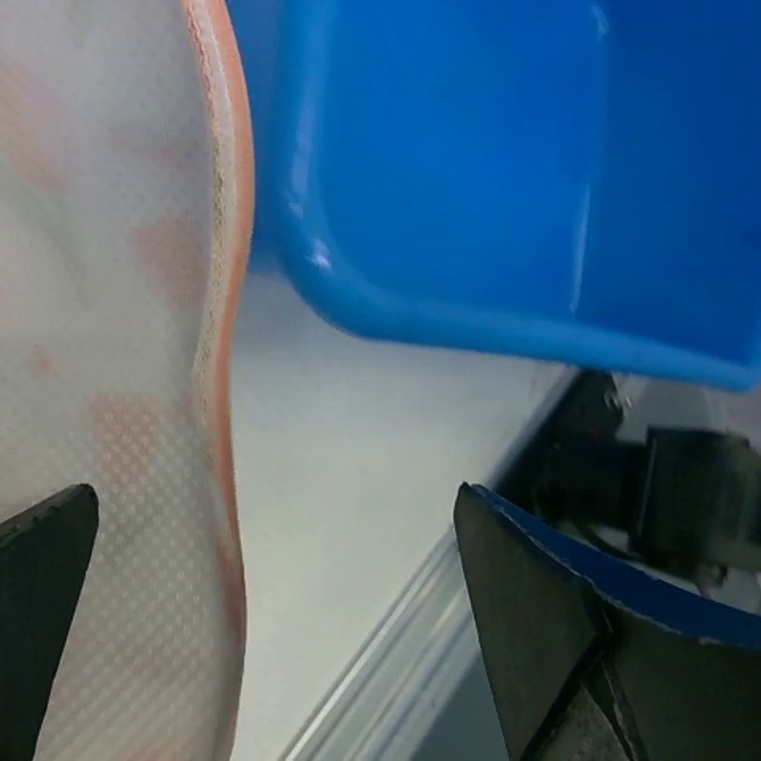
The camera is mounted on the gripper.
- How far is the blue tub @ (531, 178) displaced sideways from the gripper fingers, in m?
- right: 0.157 metres
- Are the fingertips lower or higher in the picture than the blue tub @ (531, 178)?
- lower
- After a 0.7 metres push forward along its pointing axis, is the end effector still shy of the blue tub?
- no
